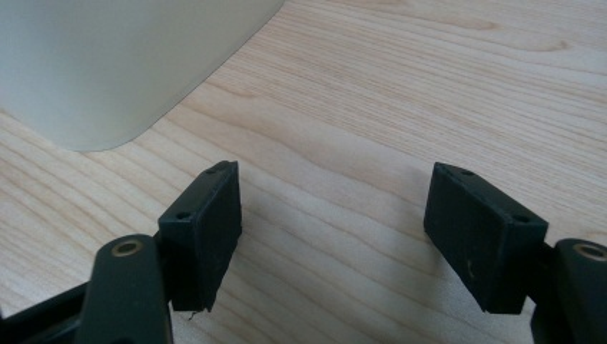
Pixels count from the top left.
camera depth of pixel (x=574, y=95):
13.4 centimetres
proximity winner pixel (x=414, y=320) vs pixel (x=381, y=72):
pixel (x=414, y=320)
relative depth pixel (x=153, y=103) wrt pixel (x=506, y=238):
6.1 centimetres
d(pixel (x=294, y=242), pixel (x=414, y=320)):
4.3 centimetres
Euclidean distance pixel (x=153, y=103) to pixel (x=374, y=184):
9.2 centimetres
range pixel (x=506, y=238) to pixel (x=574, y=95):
11.4 centimetres
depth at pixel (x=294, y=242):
10.3 centimetres
